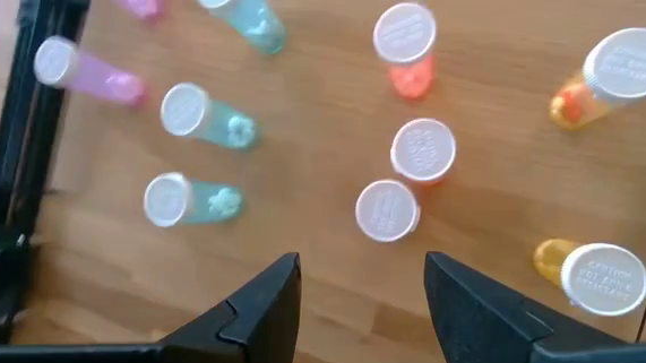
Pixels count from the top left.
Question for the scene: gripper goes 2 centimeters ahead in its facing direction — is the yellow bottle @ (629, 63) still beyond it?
yes
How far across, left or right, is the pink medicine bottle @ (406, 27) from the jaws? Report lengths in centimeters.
Should be 2.0 centimeters right.
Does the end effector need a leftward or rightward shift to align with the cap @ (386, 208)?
Going by the photo, right.
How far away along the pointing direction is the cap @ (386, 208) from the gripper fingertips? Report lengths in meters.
Around 0.050 meters to go.
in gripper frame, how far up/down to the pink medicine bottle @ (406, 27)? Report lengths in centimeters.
It's 7.1 centimeters up.
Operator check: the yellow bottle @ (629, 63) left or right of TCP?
Right, that's it.
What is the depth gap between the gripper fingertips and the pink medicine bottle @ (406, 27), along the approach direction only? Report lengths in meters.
0.076 meters ahead.
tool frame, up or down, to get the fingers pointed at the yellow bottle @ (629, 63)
Shift up.
